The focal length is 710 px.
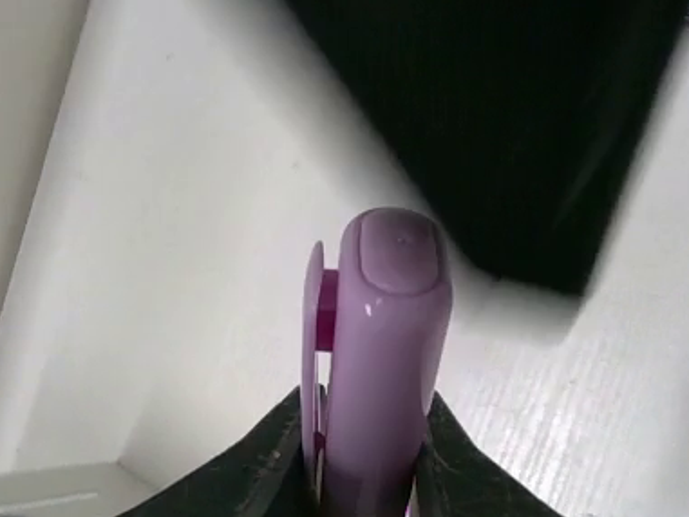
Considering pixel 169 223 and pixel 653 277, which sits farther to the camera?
pixel 169 223

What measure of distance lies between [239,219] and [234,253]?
20 mm

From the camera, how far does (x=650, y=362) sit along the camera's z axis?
0.287 metres

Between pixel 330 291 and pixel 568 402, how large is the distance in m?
0.243

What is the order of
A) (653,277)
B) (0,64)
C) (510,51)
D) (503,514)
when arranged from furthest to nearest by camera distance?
(0,64) → (653,277) → (503,514) → (510,51)

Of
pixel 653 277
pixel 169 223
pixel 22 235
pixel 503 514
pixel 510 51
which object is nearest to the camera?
pixel 510 51

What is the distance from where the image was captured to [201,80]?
1.459ft

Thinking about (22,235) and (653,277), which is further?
(22,235)

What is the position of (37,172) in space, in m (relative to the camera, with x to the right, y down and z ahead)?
(-0.216, -0.059, 0.519)

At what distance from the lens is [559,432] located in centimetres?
30.3

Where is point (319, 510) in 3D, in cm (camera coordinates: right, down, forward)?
(-0.4, 3.9, 10.6)

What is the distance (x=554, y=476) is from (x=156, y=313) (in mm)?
258

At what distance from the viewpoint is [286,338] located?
0.387m

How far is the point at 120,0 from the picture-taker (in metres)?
0.492

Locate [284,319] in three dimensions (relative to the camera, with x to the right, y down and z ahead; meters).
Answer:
(-0.032, 0.034, 0.389)

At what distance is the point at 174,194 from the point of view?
1.460 ft

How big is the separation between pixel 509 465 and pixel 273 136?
22.1 centimetres

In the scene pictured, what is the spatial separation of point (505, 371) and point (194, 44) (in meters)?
0.280

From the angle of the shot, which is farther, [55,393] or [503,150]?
[55,393]

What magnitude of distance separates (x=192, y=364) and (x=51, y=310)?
13.3 cm

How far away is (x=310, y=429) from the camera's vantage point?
0.113 m

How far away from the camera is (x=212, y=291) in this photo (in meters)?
0.419

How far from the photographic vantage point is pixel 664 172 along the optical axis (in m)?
0.295
